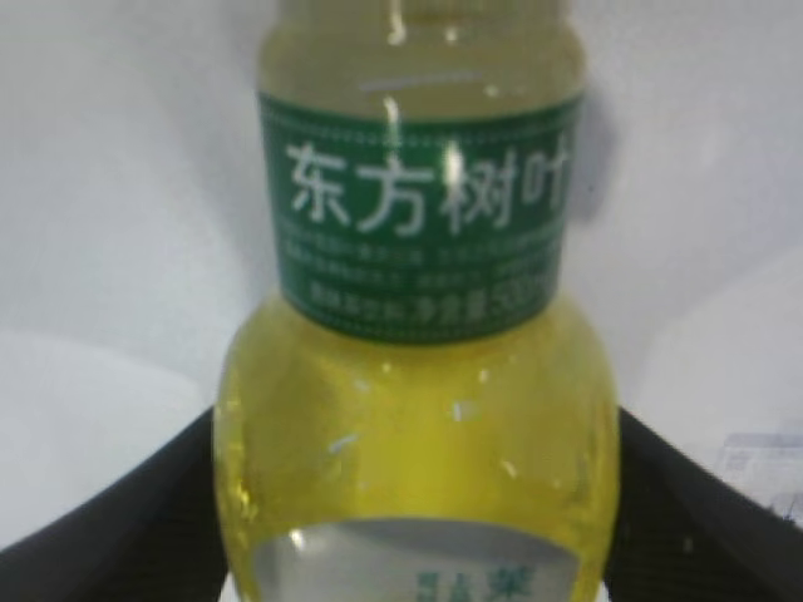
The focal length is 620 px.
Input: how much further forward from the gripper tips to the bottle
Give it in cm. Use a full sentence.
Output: Depth-wise, along the approach, the bottle lies in front of the fingers by 1.0 centimetres.
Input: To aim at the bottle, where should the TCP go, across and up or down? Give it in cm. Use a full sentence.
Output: Before approaching the bottle, the arm must first move 0.3 centimetres to the right and 6.5 centimetres up.
